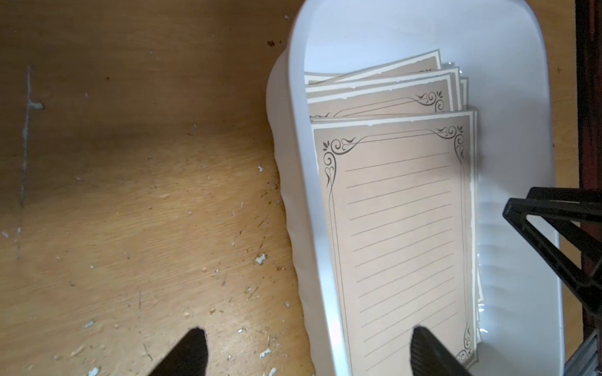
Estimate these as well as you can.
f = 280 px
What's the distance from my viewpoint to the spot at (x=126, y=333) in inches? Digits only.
6.1

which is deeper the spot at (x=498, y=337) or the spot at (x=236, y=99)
spot at (x=498, y=337)

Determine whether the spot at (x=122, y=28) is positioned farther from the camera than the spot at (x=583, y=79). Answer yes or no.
No

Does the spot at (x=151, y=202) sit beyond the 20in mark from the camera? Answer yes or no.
No

